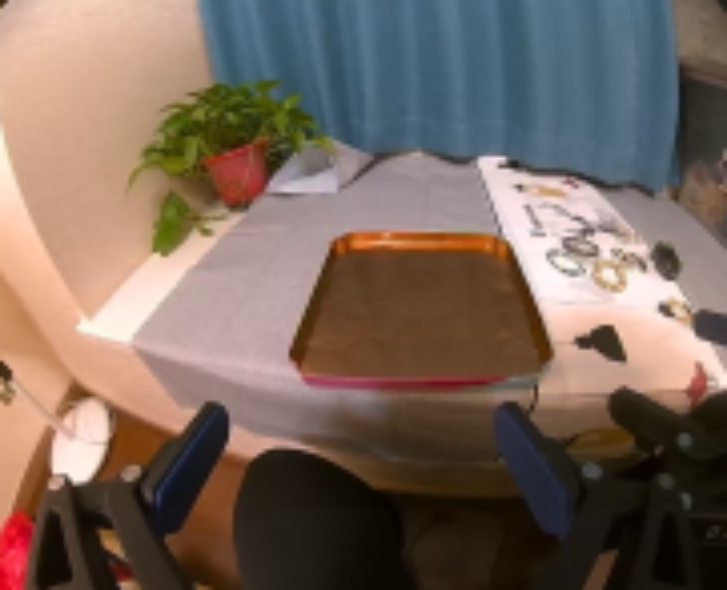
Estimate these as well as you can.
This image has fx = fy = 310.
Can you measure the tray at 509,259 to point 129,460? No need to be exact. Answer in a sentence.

The real-world distance between the tray at 509,259 and point 129,460 is approximately 46 inches.

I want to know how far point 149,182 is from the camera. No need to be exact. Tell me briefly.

Looking through the camera, point 149,182 is about 21 inches away.

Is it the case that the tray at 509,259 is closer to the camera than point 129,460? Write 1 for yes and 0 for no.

1

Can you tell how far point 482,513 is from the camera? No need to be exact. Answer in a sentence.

In this image, the depth of point 482,513 is roughly 21 inches.

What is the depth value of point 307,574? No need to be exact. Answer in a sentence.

Relative to the camera, point 307,574 sits at a depth of 6 inches.

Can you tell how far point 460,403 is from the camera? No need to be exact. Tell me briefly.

In camera coordinates, point 460,403 has a depth of 10 inches.

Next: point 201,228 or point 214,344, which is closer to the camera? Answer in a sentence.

Point 201,228 and point 214,344 differ in depth, and the closer of them is point 214,344.

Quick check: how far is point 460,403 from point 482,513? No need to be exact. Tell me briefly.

The distance separating point 460,403 and point 482,513 is roughly 20 inches.

